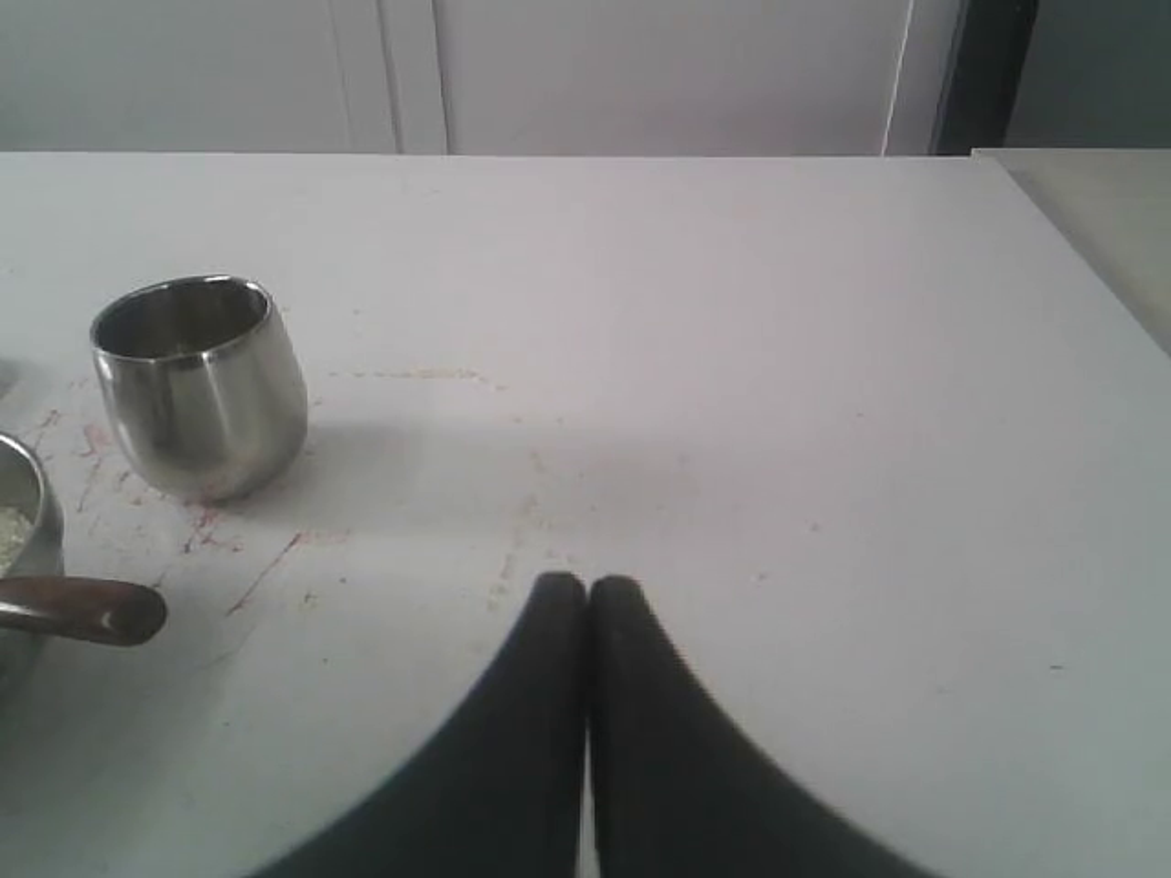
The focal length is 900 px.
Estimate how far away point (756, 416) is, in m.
0.447
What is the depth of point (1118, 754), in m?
0.293
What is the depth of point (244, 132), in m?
1.166
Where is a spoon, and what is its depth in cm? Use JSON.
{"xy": [99, 611], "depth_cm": 22.9}
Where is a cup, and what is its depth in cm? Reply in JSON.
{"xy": [202, 383], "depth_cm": 34.6}
